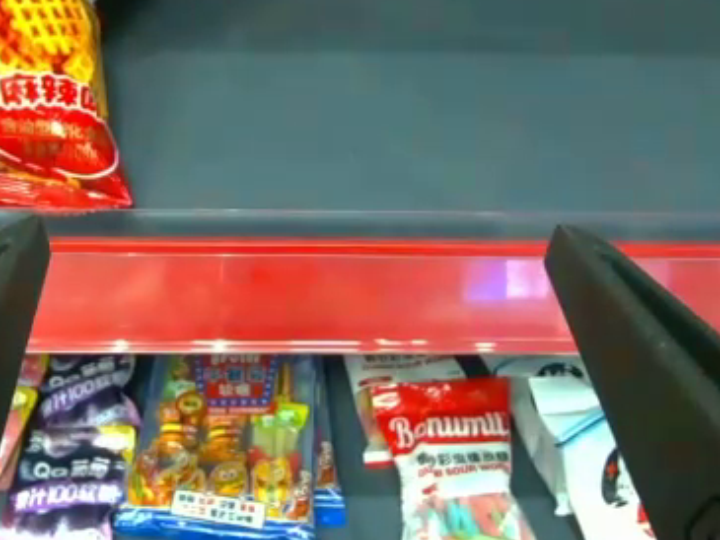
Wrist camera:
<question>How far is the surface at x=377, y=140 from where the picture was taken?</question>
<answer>24.7 cm</answer>
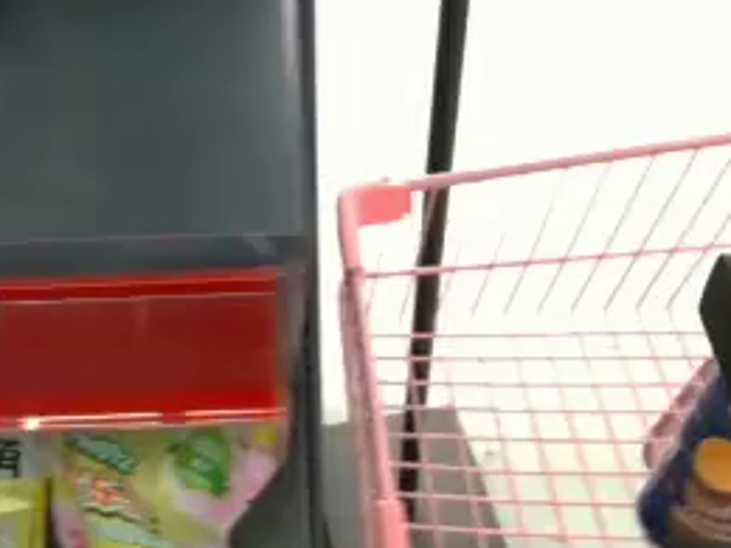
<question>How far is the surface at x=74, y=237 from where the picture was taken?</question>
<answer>20.7 cm</answer>
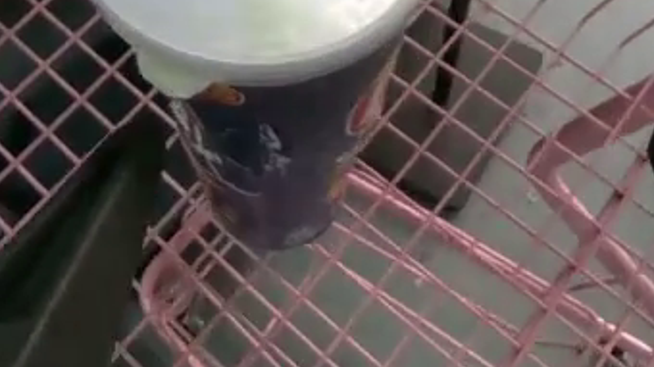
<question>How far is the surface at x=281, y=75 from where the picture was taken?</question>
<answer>12.5 cm</answer>
